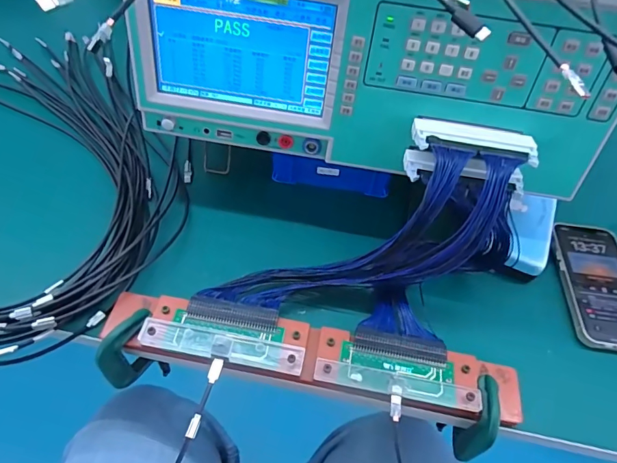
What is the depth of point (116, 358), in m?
0.407
